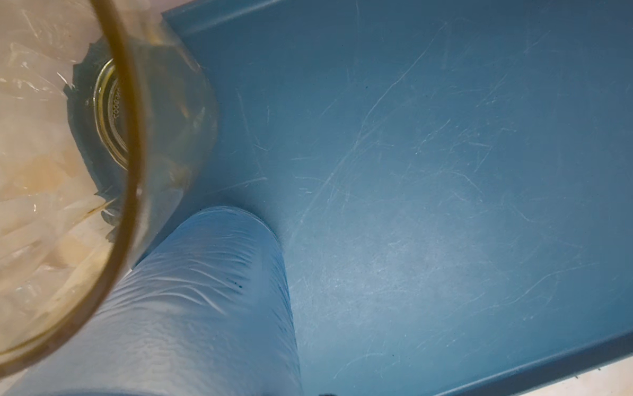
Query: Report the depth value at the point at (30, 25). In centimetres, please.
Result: 16.0
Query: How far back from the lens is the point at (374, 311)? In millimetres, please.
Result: 223
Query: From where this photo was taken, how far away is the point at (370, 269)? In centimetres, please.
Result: 21.5
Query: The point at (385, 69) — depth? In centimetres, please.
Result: 18.8
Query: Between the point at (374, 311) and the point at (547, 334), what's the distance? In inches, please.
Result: 4.9
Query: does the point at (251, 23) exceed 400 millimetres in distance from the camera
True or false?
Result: false
